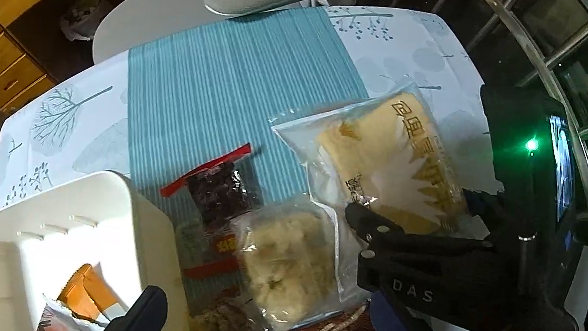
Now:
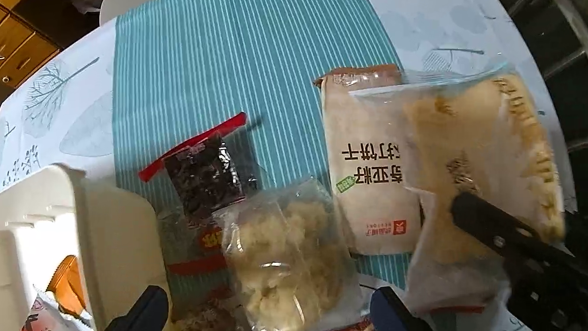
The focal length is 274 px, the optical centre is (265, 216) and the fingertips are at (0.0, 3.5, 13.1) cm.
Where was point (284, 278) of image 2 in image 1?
[289, 271]
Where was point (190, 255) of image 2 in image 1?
[204, 259]
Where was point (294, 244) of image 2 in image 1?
[295, 244]
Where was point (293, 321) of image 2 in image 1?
[298, 305]
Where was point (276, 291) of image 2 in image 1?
[282, 283]
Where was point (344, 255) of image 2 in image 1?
[333, 252]
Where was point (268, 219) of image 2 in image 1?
[275, 224]
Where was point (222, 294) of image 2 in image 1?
[231, 294]
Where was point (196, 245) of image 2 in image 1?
[211, 250]
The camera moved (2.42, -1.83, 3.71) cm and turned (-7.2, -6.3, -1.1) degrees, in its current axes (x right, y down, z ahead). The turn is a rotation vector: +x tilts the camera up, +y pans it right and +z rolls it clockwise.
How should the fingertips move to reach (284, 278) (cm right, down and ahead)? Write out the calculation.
Same point in image 1: (289, 271)
Lens distortion: small
With the camera's turn undone = (289, 271) rotated by (7.2, 6.3, 1.1) degrees = (318, 237)
Shift in y = 237 - 278 = -41 px
Pixels from centre = 237 - 216 = 21 px
Depth = (focal length × move down - pixels from centre × move ahead) / shift = (274 × (-1.83) - 21 × 3.71) / (-41) = (-501.42 - 77.91) / (-41) = -579.33 / (-41) = 14.1 cm
Right of the camera = (x - centre x) × depth / focal length = (284 - 265) × 14.1 / 274 = 1.0 cm
Down from the camera = (y - centre y) × depth / focal length = (278 - 216) × 14.1 / 274 = 3.2 cm
Offset = (right, down, depth) - fingertips = (1.0, 3.2, 14.1) - (0.0, 3.5, 13.1) = (1.0, -0.3, 1.0) cm
Between the fingers? maybe
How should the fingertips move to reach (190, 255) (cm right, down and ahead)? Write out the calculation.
Same point in image 1: (204, 259)
Lens distortion: small
With the camera's turn undone = (204, 259) rotated by (7.2, 6.3, 1.1) degrees = (235, 223)
Shift in x = 235 - 190 = 45 px
Pixels from centre = 235 - 265 = -30 px
Depth = (focal length × move right - pixels from centre × move ahead) / shift = (274 × 2.42 - (-30) × 3.71) / 45 = (663.08 - (-111.3)) / 45 = 774.38 / 45 = 17.2 cm
Right of the camera ≈ -4.9 cm
Down from the camera ≈ 2.5 cm
Offset = (right, down, depth) - fingertips = (-4.9, 2.5, 17.2) - (0.0, 3.5, 13.1) = (-4.9, -1.0, 4.1) cm
Between the fingers? no
